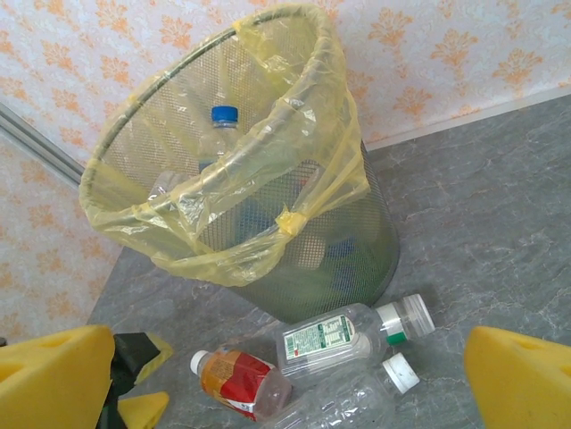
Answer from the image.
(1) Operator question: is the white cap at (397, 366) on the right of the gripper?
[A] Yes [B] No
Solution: A
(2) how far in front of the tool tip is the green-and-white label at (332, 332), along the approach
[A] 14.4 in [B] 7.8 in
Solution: B
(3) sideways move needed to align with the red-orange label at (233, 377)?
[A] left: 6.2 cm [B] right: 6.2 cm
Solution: A
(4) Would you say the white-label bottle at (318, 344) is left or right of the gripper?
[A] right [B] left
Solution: A
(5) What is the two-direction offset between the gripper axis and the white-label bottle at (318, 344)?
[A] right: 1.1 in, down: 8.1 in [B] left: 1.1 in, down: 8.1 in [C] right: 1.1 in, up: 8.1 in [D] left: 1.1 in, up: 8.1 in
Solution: A
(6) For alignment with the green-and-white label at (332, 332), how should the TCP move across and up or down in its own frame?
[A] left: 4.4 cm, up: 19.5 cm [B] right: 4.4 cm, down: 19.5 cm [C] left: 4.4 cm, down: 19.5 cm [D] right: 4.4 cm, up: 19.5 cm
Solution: B
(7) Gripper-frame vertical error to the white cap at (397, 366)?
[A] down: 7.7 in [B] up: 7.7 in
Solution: A
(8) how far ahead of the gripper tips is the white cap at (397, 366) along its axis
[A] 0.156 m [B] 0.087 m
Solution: A
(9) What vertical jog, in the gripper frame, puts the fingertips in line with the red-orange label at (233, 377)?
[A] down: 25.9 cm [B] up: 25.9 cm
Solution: A
